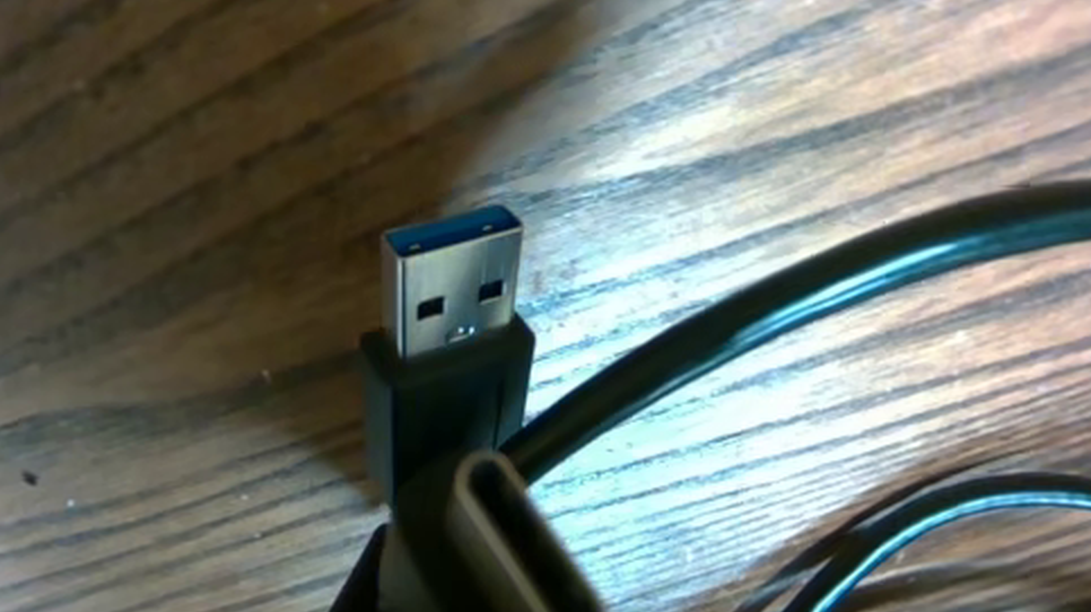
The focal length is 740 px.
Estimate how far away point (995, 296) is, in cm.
9.5
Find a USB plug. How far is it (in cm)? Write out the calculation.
Location: (448, 348)
Edge pixels: (362, 358), (531, 347)
Span in pixels = sqrt((531 - 362)^2 + (358 - 347)^2) = 169 px
Real span: about 1.9 cm
Depth = focal length * real span / span in pixels = 740 * 1.9 / 169 = 8.3 cm
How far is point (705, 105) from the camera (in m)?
0.08
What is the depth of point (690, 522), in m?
0.11
